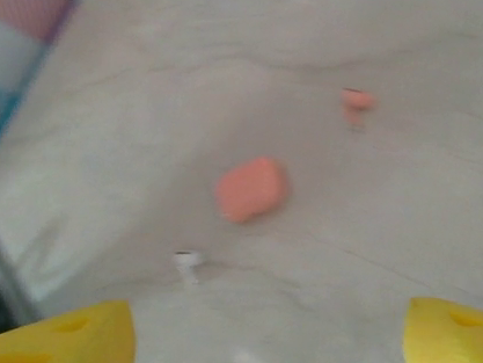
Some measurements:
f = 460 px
**If the reddish earbud near (357, 99) is struck on the side facing away from the white earbud near (187, 265), which way does it get knocked from the camera's view, right or left?**
left

**A stop to keep the reddish earbud near (357, 99) from being shoved away by the gripper should go on which side of the reddish earbud near (357, 99), right or left, in the camera's view?**
right

